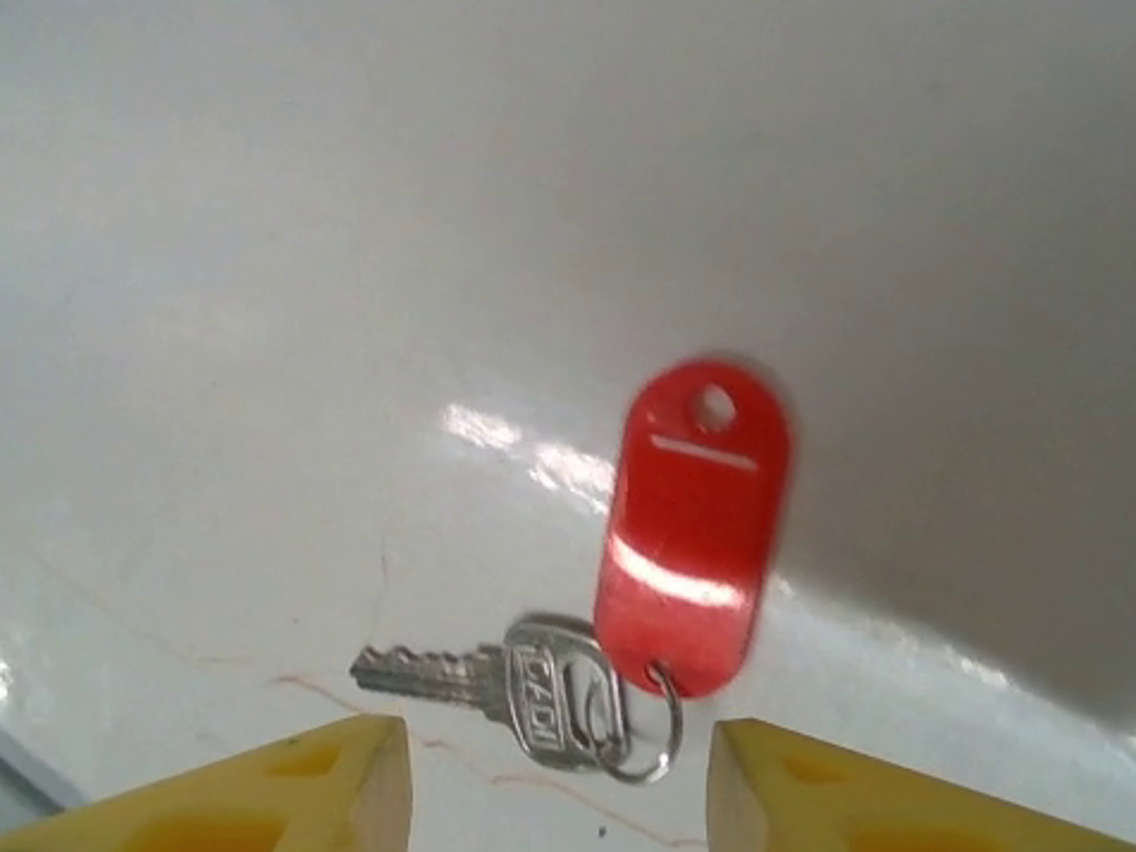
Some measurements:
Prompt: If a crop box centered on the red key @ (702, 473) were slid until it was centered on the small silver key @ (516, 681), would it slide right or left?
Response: left

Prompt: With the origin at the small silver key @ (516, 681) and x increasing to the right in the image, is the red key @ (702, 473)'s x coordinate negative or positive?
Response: positive

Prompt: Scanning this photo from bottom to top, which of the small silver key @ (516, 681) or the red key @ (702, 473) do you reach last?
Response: the red key

